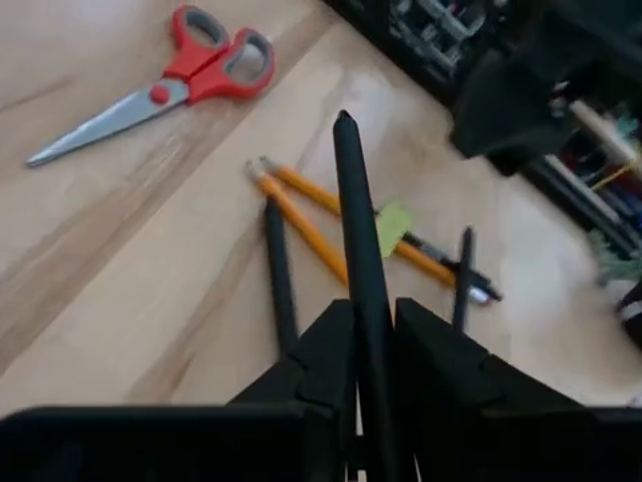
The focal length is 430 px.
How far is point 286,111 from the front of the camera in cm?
30.5

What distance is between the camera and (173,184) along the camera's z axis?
0.686ft

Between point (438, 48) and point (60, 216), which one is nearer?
point (60, 216)

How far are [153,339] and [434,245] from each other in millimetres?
216

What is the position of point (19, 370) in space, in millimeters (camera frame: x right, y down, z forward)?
(-92, 40, 132)

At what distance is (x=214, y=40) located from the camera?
0.969 ft

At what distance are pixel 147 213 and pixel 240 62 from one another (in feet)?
0.495

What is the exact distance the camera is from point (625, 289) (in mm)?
478

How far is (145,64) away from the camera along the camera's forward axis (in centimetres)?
24.6

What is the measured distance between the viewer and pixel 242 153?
25.2cm

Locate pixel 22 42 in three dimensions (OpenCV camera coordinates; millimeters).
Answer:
(-141, -94, 205)

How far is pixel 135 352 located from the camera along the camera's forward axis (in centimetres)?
15.5

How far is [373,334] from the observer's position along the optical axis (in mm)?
101

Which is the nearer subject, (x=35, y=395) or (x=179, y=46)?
(x=35, y=395)

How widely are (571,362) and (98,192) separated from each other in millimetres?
354

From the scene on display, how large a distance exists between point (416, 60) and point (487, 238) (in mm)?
240

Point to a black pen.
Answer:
[359, 255]
